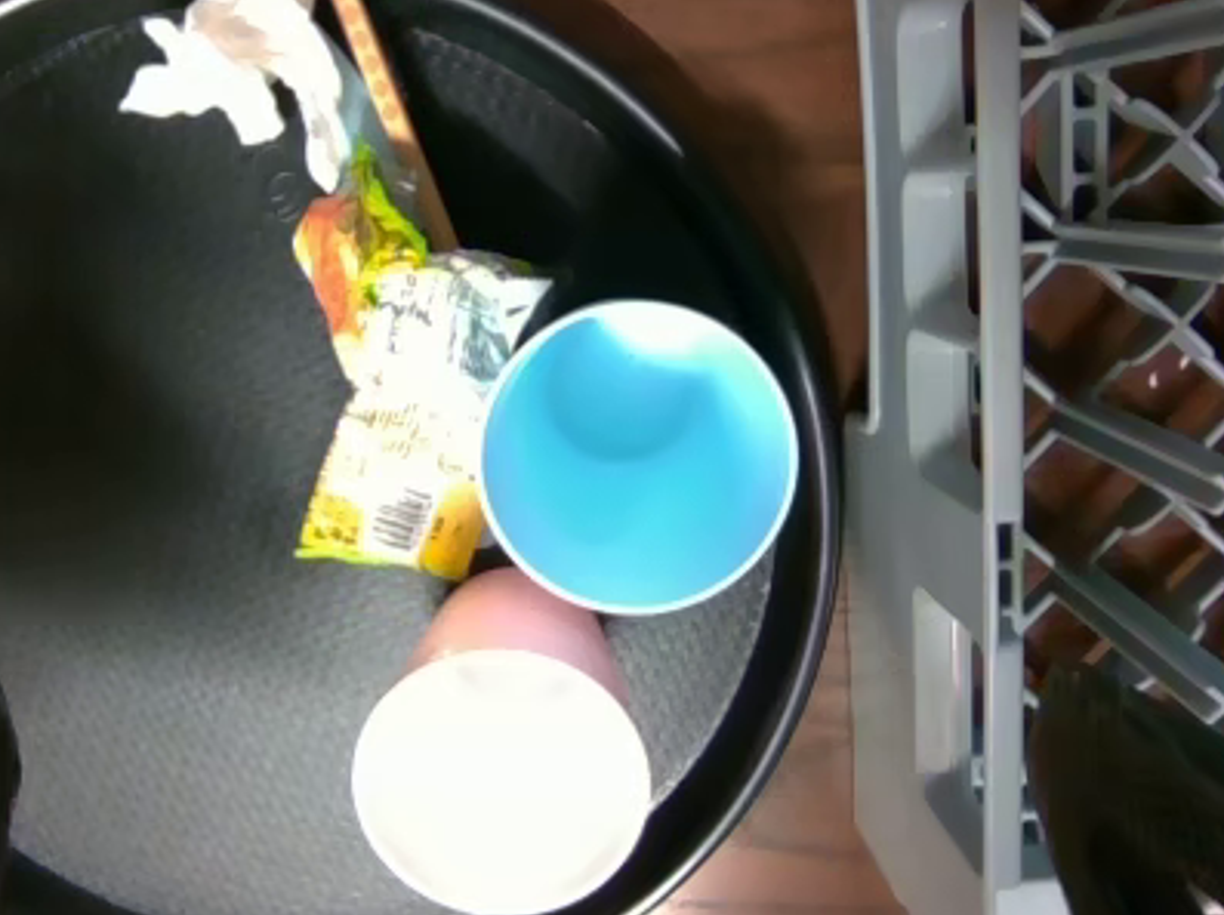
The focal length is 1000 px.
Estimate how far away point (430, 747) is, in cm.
25.7
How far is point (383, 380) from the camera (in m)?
0.286
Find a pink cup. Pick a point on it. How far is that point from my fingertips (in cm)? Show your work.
Where the fingertips would meet: pixel (518, 754), depth ≈ 9.5 cm
Pink cup: pixel (501, 759), depth ≈ 25.7 cm
Ahead = object depth - fingertip depth = 25.7 - 9.5 = 16.2 cm
Right of the fingertips ≈ -0.5 cm
Down from the fingertips ≈ 6.1 cm
Straight-line distance = sqrt(ahead^2 + right^2 + down^2) = sqrt(16.2^2 + (-0.5)^2 + 6.1^2) = 17.3 cm
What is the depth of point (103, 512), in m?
0.337
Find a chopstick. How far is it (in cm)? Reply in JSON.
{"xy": [349, 20], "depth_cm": 27.7}
